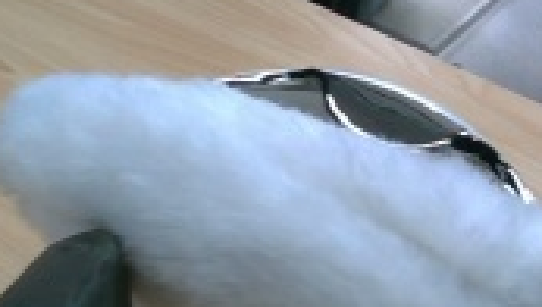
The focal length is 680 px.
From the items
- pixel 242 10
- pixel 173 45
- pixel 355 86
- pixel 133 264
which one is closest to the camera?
pixel 133 264

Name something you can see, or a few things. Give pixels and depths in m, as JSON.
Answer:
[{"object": "shiny round metal bowl", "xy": [368, 108], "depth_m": 0.192}]

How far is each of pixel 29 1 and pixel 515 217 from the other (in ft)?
1.319

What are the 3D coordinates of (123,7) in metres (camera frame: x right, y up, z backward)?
(-0.093, 0.091, -0.450)

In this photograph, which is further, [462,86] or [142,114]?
[462,86]

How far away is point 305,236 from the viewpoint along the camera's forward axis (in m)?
0.093

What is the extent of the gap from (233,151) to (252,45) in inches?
13.47

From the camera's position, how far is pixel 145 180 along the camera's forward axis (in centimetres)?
9.7

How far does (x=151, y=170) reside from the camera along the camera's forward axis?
0.318 feet

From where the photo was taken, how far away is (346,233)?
94 millimetres

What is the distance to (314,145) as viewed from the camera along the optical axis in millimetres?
102

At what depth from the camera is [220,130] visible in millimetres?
99

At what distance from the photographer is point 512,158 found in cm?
37.4

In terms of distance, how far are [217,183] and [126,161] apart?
1.4 centimetres

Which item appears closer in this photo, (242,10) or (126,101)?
(126,101)

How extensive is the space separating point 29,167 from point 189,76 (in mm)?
299

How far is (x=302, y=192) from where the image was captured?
9.6cm

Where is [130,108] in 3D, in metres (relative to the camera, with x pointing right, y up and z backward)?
(-0.020, 0.006, -0.101)
